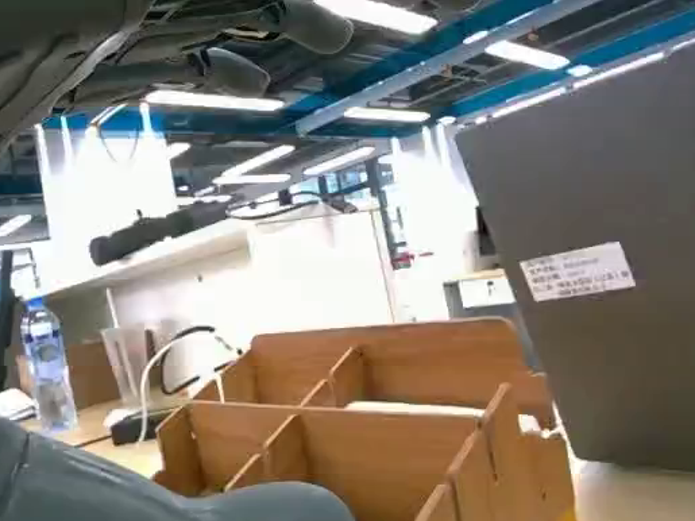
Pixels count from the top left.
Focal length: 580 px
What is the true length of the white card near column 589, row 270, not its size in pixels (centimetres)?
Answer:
6.0 cm.
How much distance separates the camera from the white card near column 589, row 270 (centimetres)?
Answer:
34.1 cm.
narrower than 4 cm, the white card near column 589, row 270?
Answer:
Yes.
